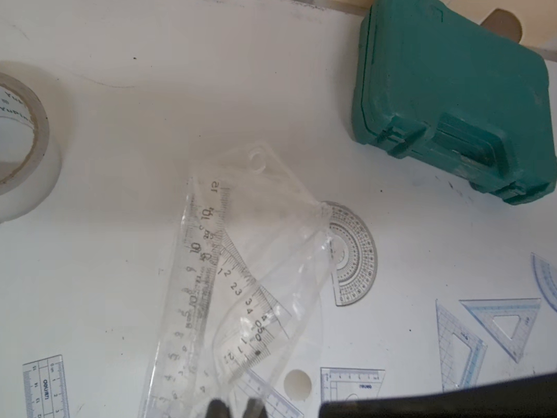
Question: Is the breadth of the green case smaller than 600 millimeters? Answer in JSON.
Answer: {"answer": true}

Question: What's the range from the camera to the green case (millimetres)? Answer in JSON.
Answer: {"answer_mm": 373}

